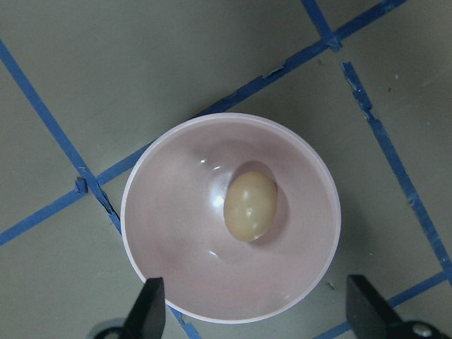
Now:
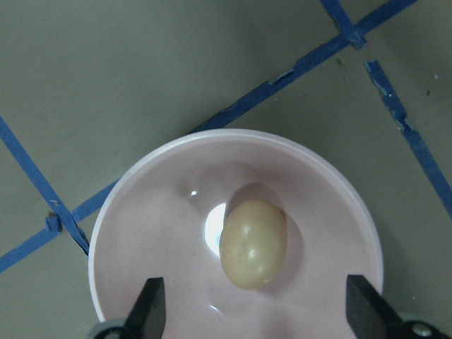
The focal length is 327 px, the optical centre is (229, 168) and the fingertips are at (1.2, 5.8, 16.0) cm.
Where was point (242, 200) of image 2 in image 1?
[243, 171]
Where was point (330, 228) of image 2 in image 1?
[307, 196]
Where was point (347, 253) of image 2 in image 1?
[318, 214]
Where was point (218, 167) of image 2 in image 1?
[223, 143]
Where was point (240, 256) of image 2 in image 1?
[239, 215]
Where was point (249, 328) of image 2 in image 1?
[240, 270]
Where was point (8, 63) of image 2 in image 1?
[46, 51]
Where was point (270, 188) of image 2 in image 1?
[264, 161]
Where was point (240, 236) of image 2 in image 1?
[240, 199]
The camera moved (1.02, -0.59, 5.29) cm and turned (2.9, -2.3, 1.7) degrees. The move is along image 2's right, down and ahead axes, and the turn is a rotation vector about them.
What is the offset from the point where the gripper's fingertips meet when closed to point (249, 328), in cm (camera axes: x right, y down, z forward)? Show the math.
Same point in image 1: (240, 270)
Lens distortion: small
Corrected for the turn = (240, 270) rotated by (-2.9, 2.3, -1.7) degrees = (257, 288)
Disparity in y = 288 − 328 = -40 px
Pixels from centre = 288 − 168 = 120 px
Depth = (focal length × move down − pixels from centre × move ahead) ÷ disparity = (327 × (-0.59) − 120 × 5.29) ÷ (-40) = (-192.93 − 634.8) ÷ (-40) = -827.73 ÷ (-40) = 20.7 cm
Right of the camera = (x − centre x) × depth ÷ focal length = (249 − 229) × 20.7 ÷ 327 = 1.3 cm
Down from the camera = (y − centre y) × depth ÷ focal length = (328 − 168) × 20.7 ÷ 327 = 10.1 cm
From the fingertips = (right, down, depth) − fingertips = (1.3, 10.1, 20.7) − (1.2, 5.8, 16.0) = (0.1, 4.3, 4.7) cm
Would the fingertips close on that exact spot? no
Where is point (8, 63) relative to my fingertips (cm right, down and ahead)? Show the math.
Same point in image 1: (46, 51)
Lens distortion: small
Corrected for the turn = (46, 51) rotated by (-2.9, 2.3, -1.7) degrees = (63, 77)
Disparity in x = 63 − 8 = 55 px
Pixels from centre = 63 − 229 = -166 px
Depth = (focal length × move right − pixels from centre × move ahead) ÷ disparity = (327 × 1.02 − (-166) × 5.29) ÷ 55 = (333.54 − (-878.14)) ÷ 55 = 1211.68 ÷ 55 = 22.0 cm
Right of the camera = (x − centre x) × depth ÷ focal length = (8 − 229) × 22.0 ÷ 327 = -14.9 cm
Down from the camera = (y − centre y) × depth ÷ focal length = (63 − 168) × 22.0 ÷ 327 = -7.1 cm
From the fingertips = (right, down, depth) − fingertips = (-14.9, -7.1, 22.0) − (1.2, 5.8, 16.0) = (-16.1, -12.9, 6.0) cm
Would the fingertips close on that exact spot? no
